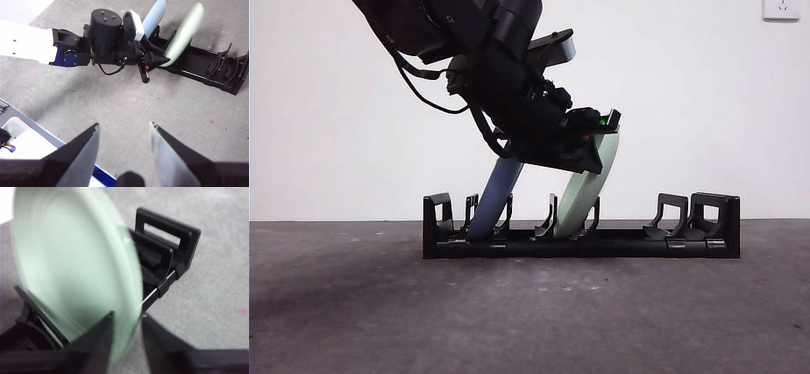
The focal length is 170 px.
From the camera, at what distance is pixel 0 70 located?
75.3cm

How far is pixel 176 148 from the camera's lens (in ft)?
0.302

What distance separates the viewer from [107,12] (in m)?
0.346

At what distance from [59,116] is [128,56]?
0.338 meters

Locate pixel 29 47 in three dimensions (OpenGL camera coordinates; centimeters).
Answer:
(-18.1, 8.5, -32.6)

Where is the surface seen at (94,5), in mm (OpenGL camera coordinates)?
(-160, 418, -848)

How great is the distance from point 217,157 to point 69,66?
0.415 meters

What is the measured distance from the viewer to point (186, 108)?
51.1cm

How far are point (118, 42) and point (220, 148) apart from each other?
0.360m

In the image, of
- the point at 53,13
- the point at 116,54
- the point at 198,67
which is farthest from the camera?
the point at 53,13

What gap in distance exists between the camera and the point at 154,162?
0.457 m

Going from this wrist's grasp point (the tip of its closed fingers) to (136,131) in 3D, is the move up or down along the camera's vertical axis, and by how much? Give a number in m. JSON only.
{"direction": "down", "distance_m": 0.086}

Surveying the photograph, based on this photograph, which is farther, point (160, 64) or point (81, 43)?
point (160, 64)

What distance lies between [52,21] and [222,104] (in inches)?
32.14

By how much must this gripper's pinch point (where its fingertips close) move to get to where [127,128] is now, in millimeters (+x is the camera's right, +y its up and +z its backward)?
(-1, -79, -383)

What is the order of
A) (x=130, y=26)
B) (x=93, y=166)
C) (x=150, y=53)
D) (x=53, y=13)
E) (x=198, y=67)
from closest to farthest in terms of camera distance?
(x=93, y=166), (x=130, y=26), (x=150, y=53), (x=198, y=67), (x=53, y=13)

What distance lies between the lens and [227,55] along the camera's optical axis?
570mm

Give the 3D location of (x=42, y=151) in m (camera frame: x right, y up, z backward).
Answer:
(-0.257, -0.175, -0.532)

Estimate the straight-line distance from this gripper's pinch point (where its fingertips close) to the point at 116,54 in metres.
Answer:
0.281

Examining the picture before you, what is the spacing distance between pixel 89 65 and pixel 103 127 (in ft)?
0.848

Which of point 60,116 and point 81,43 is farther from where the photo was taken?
point 60,116

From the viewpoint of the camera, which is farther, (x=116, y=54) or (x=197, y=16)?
(x=197, y=16)

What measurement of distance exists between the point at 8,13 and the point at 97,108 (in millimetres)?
641

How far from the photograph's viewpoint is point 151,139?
0.125 meters

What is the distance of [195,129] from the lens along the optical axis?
1.561ft

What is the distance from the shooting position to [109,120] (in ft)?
1.774

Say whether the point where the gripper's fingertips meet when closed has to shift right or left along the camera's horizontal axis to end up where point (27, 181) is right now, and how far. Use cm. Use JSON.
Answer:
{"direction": "left", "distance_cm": 3.0}
